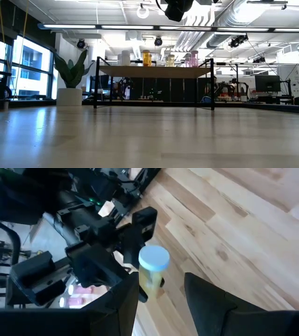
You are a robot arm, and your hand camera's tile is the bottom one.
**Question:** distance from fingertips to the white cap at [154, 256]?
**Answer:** 2.7 cm.

